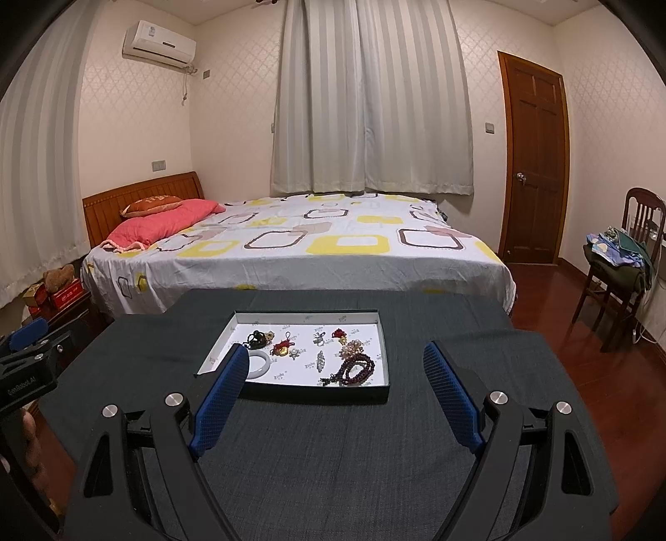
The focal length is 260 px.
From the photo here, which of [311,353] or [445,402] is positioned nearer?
[445,402]

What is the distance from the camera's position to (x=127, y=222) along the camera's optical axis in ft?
3.83

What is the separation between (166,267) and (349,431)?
902mm

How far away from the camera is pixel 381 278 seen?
0.71 metres

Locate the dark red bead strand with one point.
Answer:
[356,371]

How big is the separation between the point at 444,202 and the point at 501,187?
587 mm

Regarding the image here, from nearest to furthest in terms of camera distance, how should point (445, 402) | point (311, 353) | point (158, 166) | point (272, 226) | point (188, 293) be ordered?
point (445, 402)
point (311, 353)
point (188, 293)
point (272, 226)
point (158, 166)

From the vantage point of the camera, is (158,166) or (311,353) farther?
(158,166)

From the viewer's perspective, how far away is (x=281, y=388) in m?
0.35

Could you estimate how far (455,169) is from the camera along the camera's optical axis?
1.74 m

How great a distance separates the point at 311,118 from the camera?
1724 millimetres

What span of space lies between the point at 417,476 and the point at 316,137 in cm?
206.5

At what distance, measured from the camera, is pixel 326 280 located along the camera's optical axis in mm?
742

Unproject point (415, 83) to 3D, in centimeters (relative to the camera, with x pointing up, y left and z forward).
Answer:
(151.4, -60.8, 147.3)

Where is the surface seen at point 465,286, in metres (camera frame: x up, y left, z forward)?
(-0.020, -0.378, 0.680)

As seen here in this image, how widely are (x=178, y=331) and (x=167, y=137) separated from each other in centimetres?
211.4

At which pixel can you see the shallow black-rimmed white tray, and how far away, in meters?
[291,393], 0.359 meters

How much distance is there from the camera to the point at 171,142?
1715 millimetres

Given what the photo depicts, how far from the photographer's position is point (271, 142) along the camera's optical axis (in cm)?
192.9
